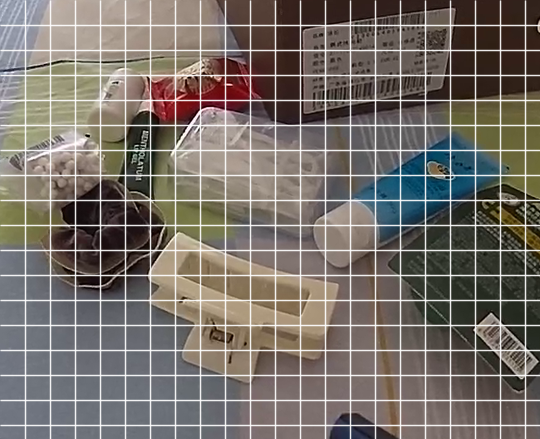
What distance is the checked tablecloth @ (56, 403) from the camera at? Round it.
27 cm
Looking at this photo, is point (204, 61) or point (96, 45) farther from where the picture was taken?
Point (96, 45)
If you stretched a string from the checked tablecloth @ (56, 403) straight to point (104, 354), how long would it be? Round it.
3 cm
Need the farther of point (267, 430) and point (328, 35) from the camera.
Point (328, 35)
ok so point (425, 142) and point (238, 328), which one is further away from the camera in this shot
Point (425, 142)
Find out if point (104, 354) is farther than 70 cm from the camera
No
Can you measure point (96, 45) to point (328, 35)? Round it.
20 cm
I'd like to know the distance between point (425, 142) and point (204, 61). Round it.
15 cm
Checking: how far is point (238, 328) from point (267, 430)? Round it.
5 cm
